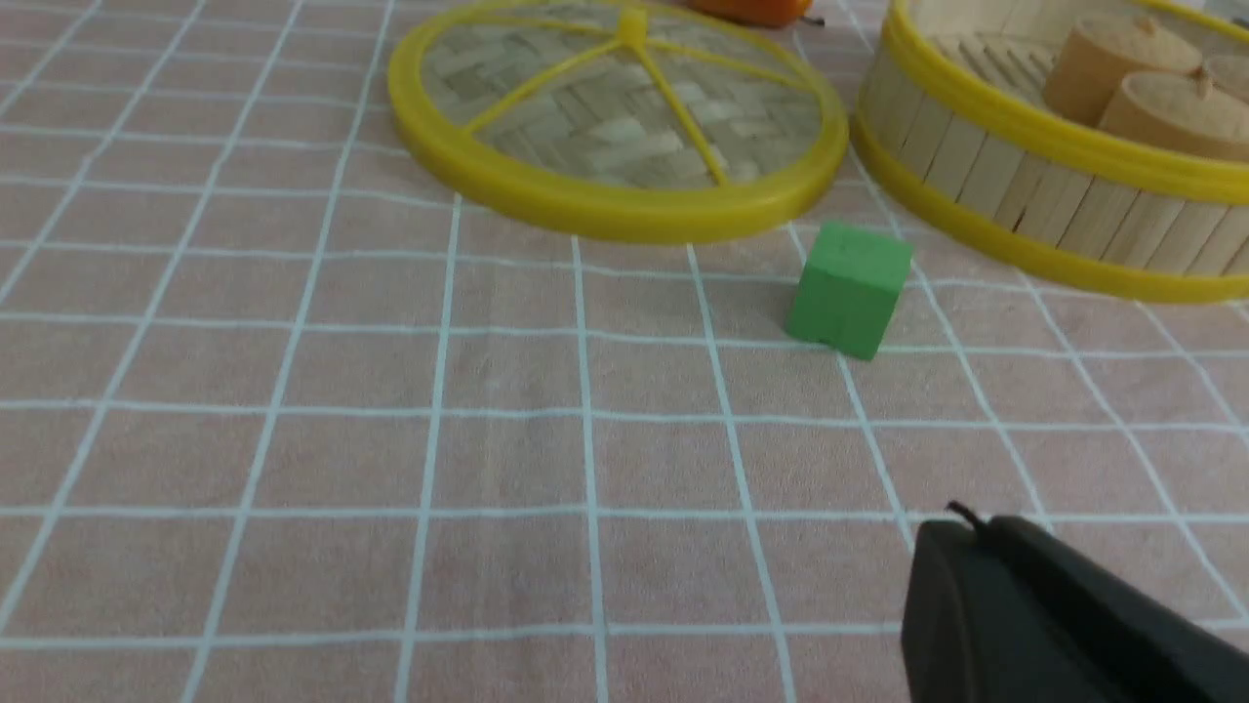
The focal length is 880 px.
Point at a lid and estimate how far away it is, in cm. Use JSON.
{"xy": [622, 96], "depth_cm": 39.5}
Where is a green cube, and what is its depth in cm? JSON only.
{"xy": [856, 269], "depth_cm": 31.7}
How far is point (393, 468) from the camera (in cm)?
26.4
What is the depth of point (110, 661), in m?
0.21
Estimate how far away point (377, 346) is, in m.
0.30
